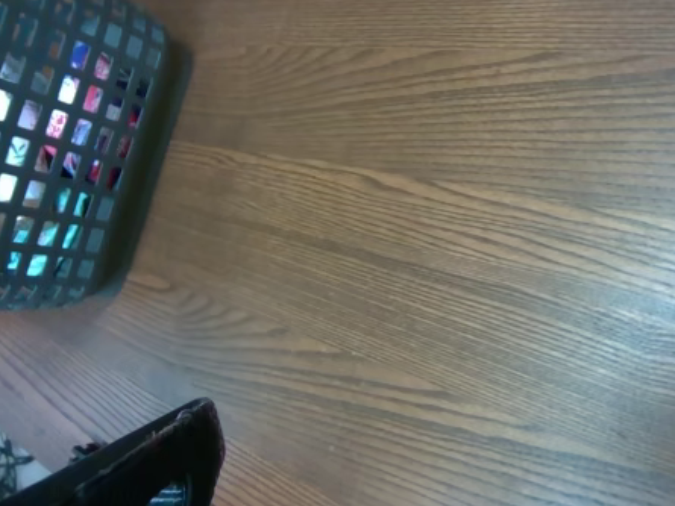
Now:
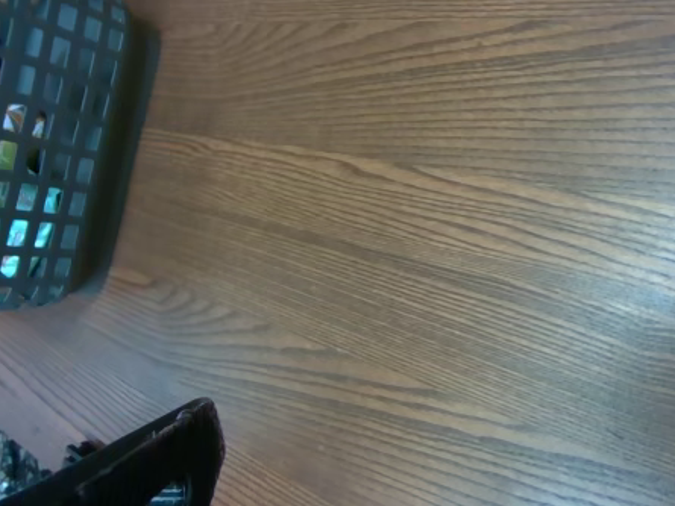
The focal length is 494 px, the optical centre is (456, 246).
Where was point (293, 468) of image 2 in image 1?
[303, 469]
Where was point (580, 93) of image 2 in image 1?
[590, 118]
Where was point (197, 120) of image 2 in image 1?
[225, 134]
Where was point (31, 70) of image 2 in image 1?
[75, 81]
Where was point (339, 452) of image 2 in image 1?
[349, 452]
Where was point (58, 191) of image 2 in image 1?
[87, 196]
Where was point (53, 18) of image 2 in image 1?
[100, 36]
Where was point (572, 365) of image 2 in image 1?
[579, 368]
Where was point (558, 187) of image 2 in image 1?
[569, 202]
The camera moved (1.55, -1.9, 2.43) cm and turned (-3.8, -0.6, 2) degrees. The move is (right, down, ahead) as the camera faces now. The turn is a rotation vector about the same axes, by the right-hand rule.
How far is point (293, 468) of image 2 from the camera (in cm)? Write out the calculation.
Match in image 1: (303, 469)
Lens distortion: small
Corrected for the turn = (303, 469) rotated by (3.8, 0.6, -2) degrees = (320, 435)
Shift in y = 435 - 468 = -33 px
Pixels from centre = 435 - 246 = 189 px
Depth = (focal length * move down - pixels from centre * move ahead) / shift = (494 * (-1.9) - 189 * 2.43) / (-33) = (-938.6 - 459.27) / (-33) = -1397.87 / (-33) = 42.4 cm
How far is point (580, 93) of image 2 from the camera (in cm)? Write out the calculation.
Match in image 1: (590, 118)
Lens distortion: small
Corrected for the turn = (590, 118) rotated by (3.8, 0.6, -2) degrees = (593, 77)
Shift in y = 77 - 93 = -16 px
Pixels from centre = 77 - 246 = -169 px
Depth = (focal length * move down - pixels from centre * move ahead) / shift = (494 * (-1.9) - (-169) * 2.43) / (-16) = (-938.6 - (-410.67)) / (-16) = -527.93 / (-16) = 33.0 cm
